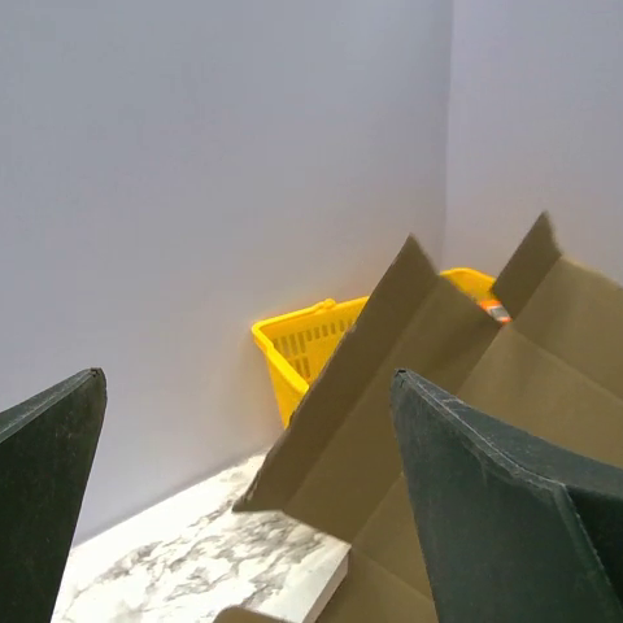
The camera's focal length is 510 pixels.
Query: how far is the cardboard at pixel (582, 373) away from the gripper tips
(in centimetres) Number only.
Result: 26.7
